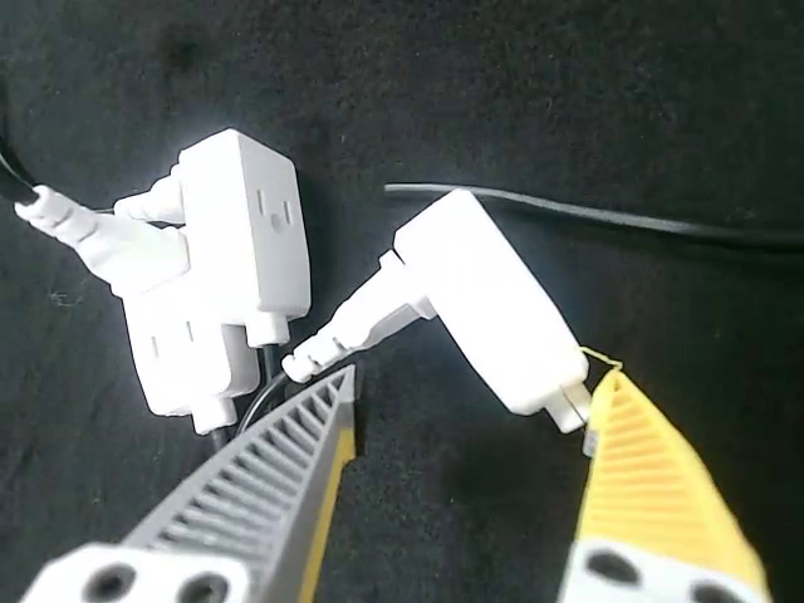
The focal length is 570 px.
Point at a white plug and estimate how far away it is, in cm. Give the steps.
Location: (214, 288)
Edges: (125, 312), (298, 194)
Apparent size = sqrt((298 - 125)^2 + (312 - 194)^2) = 209 px
Real size ≈ 5.9 cm
Distance from the camera = focal length * real size / apparent size = 570 * 5.9 / 209 = 16.1 cm
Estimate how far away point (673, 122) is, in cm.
14.3
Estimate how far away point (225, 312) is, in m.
0.15
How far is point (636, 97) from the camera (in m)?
0.15
